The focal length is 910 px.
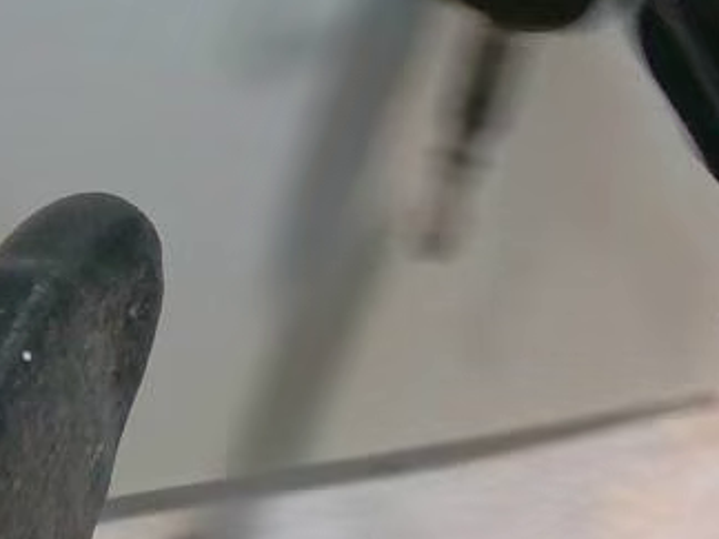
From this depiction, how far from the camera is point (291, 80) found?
155mm

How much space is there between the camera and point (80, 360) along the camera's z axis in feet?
0.252

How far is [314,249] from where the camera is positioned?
17.6 cm

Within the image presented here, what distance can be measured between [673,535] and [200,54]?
27.6cm

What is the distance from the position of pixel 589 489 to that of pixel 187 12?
21.4 cm

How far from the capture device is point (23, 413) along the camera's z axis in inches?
2.60

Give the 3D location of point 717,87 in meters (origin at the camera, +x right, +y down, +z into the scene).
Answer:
(0.039, -0.020, 0.096)

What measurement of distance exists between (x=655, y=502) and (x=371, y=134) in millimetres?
214

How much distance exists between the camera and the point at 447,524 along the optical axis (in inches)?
10.06

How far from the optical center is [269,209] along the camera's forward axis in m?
0.166

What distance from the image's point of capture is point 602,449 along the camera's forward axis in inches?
11.22

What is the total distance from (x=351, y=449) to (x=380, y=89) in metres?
0.091

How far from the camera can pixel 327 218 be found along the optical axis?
174 mm

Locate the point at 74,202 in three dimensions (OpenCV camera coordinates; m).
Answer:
(-0.029, -0.007, 0.093)

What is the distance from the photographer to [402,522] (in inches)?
9.56

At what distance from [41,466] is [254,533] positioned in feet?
0.488

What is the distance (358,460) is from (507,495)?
6.7cm

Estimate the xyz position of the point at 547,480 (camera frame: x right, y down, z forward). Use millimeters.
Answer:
(56, 62, 276)
